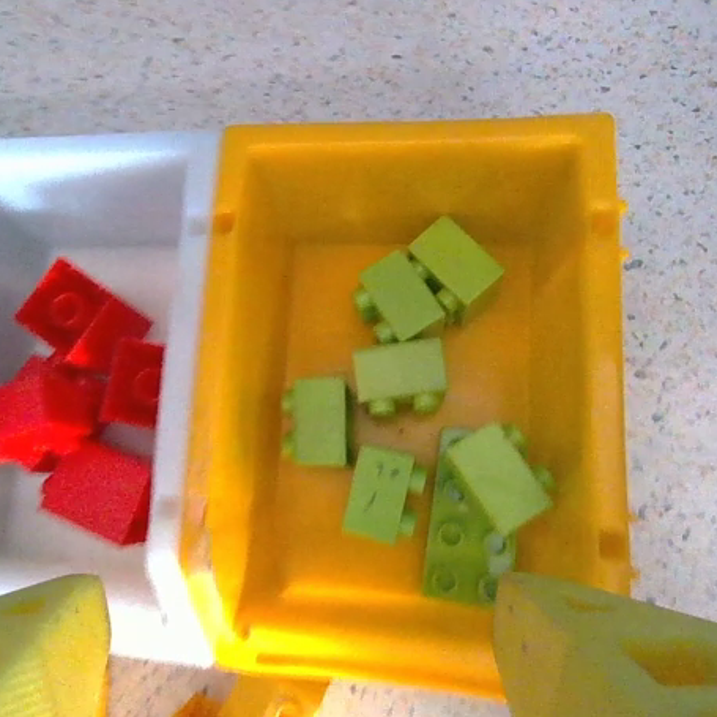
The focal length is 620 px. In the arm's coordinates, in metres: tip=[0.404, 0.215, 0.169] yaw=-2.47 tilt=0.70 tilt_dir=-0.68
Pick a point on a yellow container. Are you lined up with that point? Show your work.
Yellow container: pixel (297, 599)
Going straight down, the gripper lands at: (371, 551)
Gap right in the picture ≈ -0.027 m
Gap up in the picture ≈ -0.017 m
Picture right, in the arm's axes = (cos(yaw), sin(yaw)) = (cos(-2.47), sin(-2.47)) = (-0.783, -0.622)
Picture up, in the arm's axes = (-sin(yaw), cos(yaw)) = (0.622, -0.783)
Move = gap right * picture right + gap up * picture up = -0.027 * (-0.783, -0.622) + (-0.017) * (0.622, -0.783) = (0.011, 0.030) m
Goal = tip + move = (0.404, 0.215) + (0.011, 0.030) = (0.415, 0.245) m
Distance to move = sqrt(0.011^2 + 0.030^2) = 0.032 m
Lined up (within 0.02 m)? 0.032 >= 0.02, so no
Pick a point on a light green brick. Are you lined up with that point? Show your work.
Light green brick: pixel (457, 267)
Going straight down, the gripper lands at: (371, 551)
Gap right in the picture ≈ 0.037 m
Gap up in the picture ≈ 0.101 m
Picture right, in the arm's axes = (cos(yaw), sin(yaw)) = (cos(-2.47), sin(-2.47)) = (-0.783, -0.622)
Picture up, in the arm's axes = (-sin(yaw), cos(yaw)) = (0.622, -0.783)
Move = gap right * picture right + gap up * picture up = 0.037 * (-0.783, -0.622) + 0.101 * (0.622, -0.783) = (0.034, -0.102) m
Goal = tip + move = (0.404, 0.215) + (0.034, -0.102) = (0.438, 0.113) m
Distance to move = sqrt(0.034^2 + (-0.102)^2) = 0.108 m
Lined up (within 0.02 m)? 0.108 >= 0.02, so no
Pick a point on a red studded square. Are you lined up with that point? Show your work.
Red studded square: pixel (136, 369)
Going straight down, the gripper lands at: (371, 551)
Gap right in the picture ≈ -0.082 m
Gap up in the picture ≈ 0.068 m
Picture right, in the arm's axes = (cos(yaw), sin(yaw)) = (cos(-2.47), sin(-2.47)) = (-0.783, -0.622)
Picture up, in the arm's axes = (-sin(yaw), cos(yaw)) = (0.622, -0.783)
Move = gap right * picture right + gap up * picture up = -0.082 * (-0.783, -0.622) + 0.068 * (0.622, -0.783) = (0.107, -0.002) m
Goal = tip + move = (0.404, 0.215) + (0.107, -0.002) = (0.511, 0.213) m
Distance to move = sqrt(0.107^2 + (-0.002)^2) = 0.107 m
Lined up (within 0.02 m)? 0.107 >= 0.02, so no
